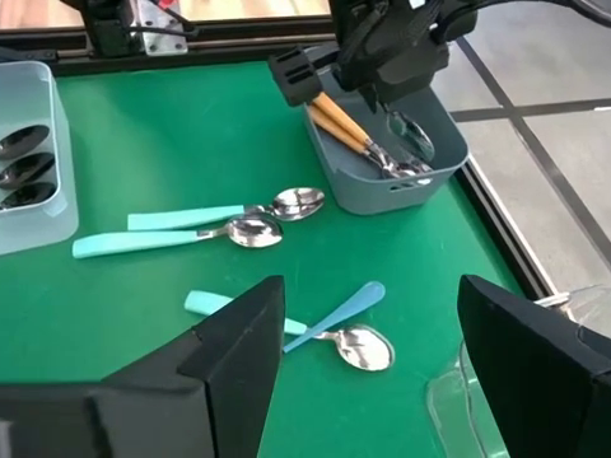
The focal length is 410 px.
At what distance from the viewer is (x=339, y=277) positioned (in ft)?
1.34

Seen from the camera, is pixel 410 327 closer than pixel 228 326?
No

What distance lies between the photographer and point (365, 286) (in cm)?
39.2

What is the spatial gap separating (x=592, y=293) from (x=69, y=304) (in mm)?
431

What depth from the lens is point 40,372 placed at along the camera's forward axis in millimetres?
343

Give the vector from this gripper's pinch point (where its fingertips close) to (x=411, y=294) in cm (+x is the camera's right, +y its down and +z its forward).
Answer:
(8.6, 4.7, 29.6)

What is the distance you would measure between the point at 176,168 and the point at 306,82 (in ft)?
0.62

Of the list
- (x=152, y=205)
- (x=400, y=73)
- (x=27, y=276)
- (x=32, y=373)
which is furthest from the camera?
(x=152, y=205)

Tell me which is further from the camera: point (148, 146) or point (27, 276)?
point (148, 146)

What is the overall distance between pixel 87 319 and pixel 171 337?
7.2 cm

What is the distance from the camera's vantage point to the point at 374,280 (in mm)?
408

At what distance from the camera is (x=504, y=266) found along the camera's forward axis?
0.43 metres

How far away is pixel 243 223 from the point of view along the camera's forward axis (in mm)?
422

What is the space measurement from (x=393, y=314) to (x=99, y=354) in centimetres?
25.6

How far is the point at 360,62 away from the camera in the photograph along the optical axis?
31.5 cm

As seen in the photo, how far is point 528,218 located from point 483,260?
1269 millimetres

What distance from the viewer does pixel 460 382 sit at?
359 millimetres

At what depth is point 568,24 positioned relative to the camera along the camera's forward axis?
2.29m

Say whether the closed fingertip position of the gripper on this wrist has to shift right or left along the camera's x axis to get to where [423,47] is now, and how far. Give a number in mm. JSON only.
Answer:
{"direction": "right", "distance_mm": 67}

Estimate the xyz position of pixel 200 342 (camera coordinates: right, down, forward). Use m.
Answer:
(-0.017, 0.019, 0.070)

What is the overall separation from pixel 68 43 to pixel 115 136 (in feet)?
0.54

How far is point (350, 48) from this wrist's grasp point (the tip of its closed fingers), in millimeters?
259

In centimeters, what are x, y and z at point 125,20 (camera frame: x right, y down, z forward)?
(-20.9, -24.4, 50.0)

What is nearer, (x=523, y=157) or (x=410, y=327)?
(x=410, y=327)

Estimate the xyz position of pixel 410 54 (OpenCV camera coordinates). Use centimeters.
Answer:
(7.8, -12.9, 29.7)

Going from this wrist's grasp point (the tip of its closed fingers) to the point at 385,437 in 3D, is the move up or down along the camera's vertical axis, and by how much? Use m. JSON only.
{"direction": "down", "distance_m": 0.153}

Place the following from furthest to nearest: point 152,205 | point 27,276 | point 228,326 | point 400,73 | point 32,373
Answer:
point 152,205 → point 27,276 → point 32,373 → point 400,73 → point 228,326
